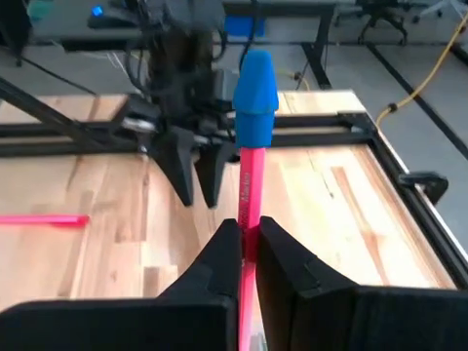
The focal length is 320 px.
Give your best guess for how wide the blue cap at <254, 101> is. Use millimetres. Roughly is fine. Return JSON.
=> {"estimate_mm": 13}
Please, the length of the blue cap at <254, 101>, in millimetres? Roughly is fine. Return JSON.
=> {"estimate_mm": 27}
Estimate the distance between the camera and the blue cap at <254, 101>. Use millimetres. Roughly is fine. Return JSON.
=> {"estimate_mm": 89}
